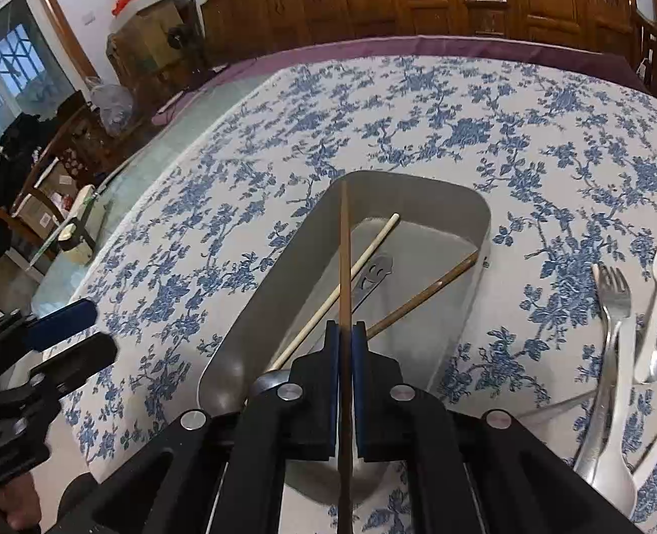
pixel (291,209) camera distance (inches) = 12
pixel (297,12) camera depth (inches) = 42
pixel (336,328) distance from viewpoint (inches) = 5
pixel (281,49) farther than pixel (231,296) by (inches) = 38
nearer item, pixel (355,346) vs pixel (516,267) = pixel (355,346)
